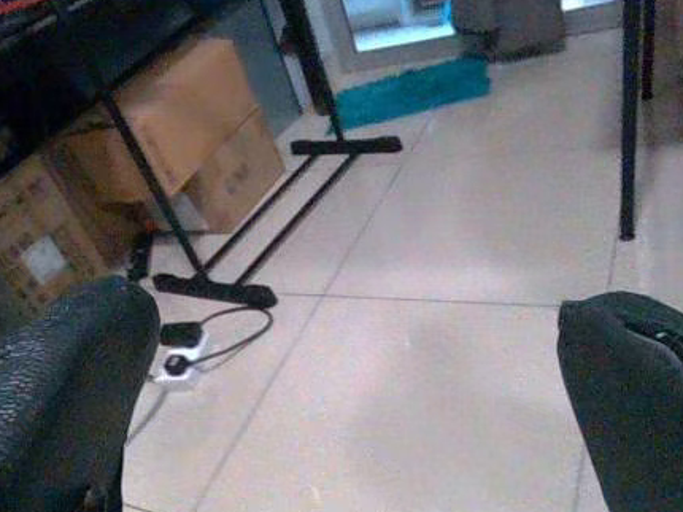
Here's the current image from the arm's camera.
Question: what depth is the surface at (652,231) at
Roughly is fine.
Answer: 122 cm.

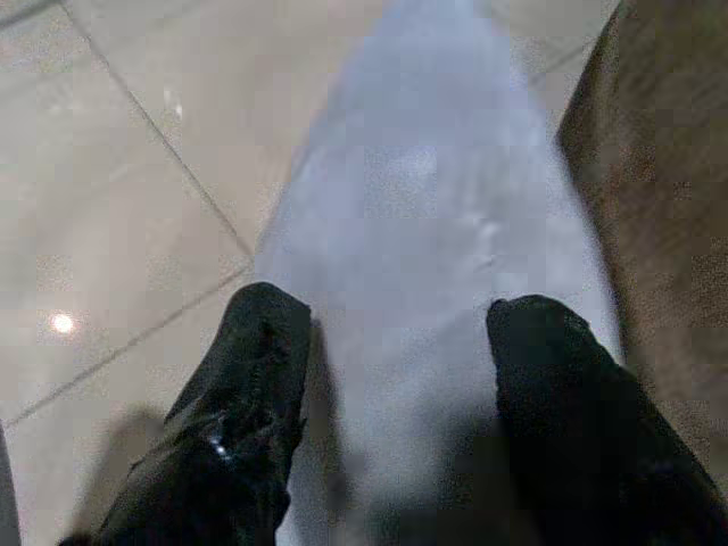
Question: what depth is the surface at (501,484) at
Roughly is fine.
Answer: 8 cm.

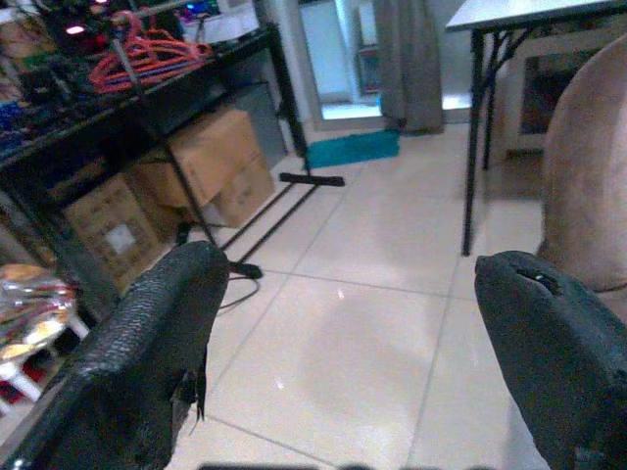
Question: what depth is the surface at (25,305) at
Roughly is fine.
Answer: 104 cm.

